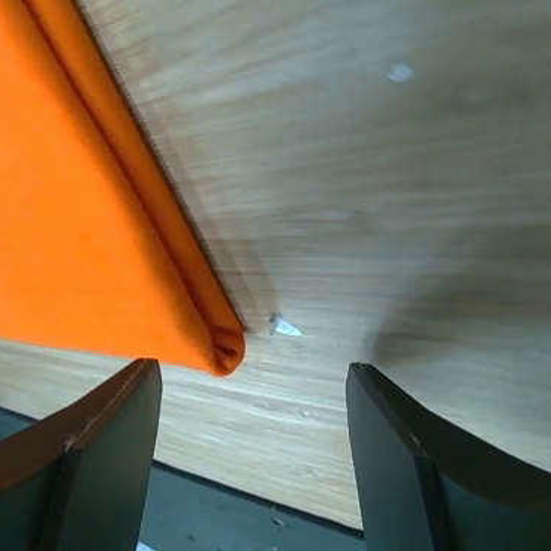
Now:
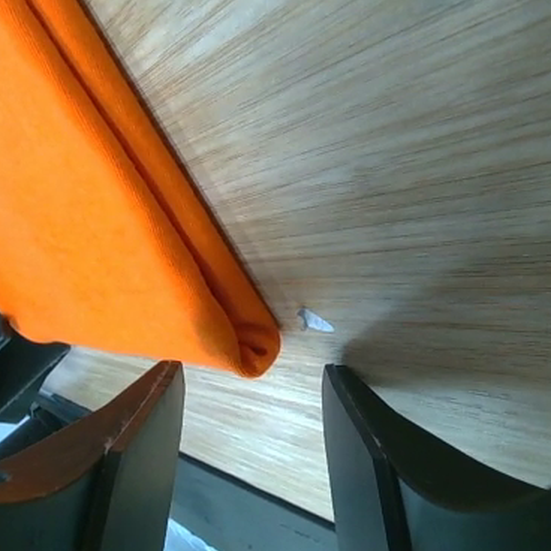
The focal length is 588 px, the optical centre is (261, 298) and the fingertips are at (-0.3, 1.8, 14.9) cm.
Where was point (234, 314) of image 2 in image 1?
[209, 319]
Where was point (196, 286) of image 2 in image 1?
[178, 294]
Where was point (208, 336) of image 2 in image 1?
[185, 339]
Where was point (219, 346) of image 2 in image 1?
[195, 348]
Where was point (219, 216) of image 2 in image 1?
[200, 232]
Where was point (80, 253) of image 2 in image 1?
[28, 253]
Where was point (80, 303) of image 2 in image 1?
[14, 298]
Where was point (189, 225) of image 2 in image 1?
[174, 239]
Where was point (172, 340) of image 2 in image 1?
[134, 340]
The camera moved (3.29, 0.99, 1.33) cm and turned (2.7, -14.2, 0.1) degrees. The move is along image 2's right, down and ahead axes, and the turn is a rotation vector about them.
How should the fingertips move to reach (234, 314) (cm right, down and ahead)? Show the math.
In image 1: (209, 319)
Lens distortion: small
Without the rotation = (209, 319) rotated by (-2.7, 14.2, -0.1) degrees = (356, 347)
Disparity in x = 356 - 234 = 122 px
Pixels from centre = 356 - 261 = 95 px
Depth = (focal length · move right - pixels from centre · move ahead) / disparity = (588 · 3.29 - 95 · 1.33) / 122 = (1934.52 - 126.35) / 122 = 1808.17 / 122 = 14.8 cm
Right of the camera = (x - centre x) · depth / focal length = (234 - 261) · 14.8 / 588 = -0.7 cm
Down from the camera = (y - centre y) · depth / focal length = (314 - 298) · 14.8 / 588 = 0.4 cm
Offset = (right, down, depth) - fingertips = (-0.7, 0.4, 14.8) - (-0.3, 1.8, 14.9) = (-0.4, -1.4, -0.1) cm
Between the fingers? maybe
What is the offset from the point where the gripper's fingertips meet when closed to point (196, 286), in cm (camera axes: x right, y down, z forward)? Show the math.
In image 1: (178, 294)
Lens distortion: small
Without the rotation = (178, 294) rotated by (-2.7, 14.2, -0.1) degrees = (325, 322)
Disparity in x = 325 - 196 = 129 px
Pixels from centre = 325 - 261 = 64 px
Depth = (focal length · move right - pixels from centre · move ahead) / disparity = (588 · 3.29 - 64 · 1.33) / 129 = (1934.52 - 85.12) / 129 = 1849.4 / 129 = 14.3 cm
Right of the camera = (x - centre x) · depth / focal length = (196 - 261) · 14.3 / 588 = -1.6 cm
Down from the camera = (y - centre y) · depth / focal length = (286 - 298) · 14.3 / 588 = -0.3 cm
Offset = (right, down, depth) - fingertips = (-1.6, -0.3, 14.3) - (-0.3, 1.8, 14.9) = (-1.3, -2.1, -0.6) cm
Between the fingers? no
